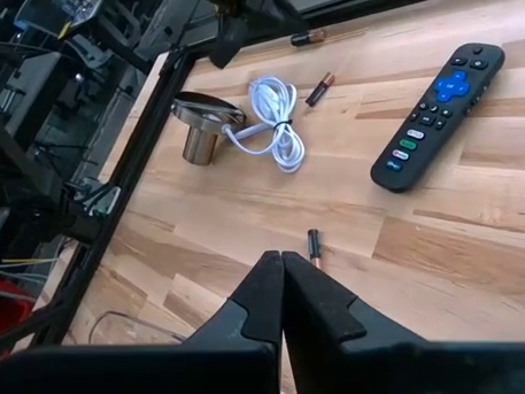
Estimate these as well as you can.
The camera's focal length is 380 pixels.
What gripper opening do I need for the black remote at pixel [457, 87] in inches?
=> About 1.5 inches
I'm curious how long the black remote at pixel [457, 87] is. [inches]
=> About 5.5 inches
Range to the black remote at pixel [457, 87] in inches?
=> About 11.8 inches
